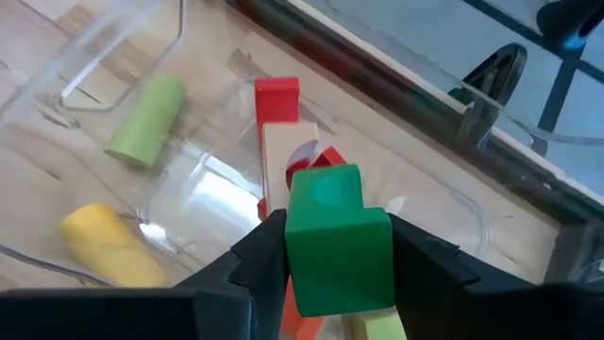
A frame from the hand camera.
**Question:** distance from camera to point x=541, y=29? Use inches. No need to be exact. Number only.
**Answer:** 57

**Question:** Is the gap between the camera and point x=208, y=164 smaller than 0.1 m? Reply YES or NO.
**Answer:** NO

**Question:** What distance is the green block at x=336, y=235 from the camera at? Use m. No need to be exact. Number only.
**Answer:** 0.09

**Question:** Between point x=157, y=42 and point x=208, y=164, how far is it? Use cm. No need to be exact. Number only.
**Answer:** 11

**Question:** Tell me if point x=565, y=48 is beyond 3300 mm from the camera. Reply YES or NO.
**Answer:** NO

